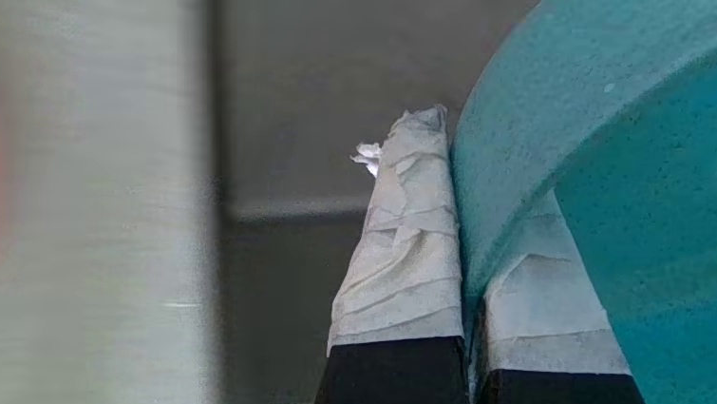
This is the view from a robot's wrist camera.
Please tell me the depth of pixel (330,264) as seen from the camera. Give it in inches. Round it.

About 18 inches.

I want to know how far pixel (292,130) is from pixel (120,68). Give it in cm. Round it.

Estimated: 26 centimeters.

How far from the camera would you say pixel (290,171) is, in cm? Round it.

Estimated at 51 centimeters.

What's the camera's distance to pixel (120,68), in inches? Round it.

Roughly 9 inches.

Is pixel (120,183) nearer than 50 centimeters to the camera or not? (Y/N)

Y.

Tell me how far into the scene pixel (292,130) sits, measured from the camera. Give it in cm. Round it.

I'd estimate 49 centimeters.

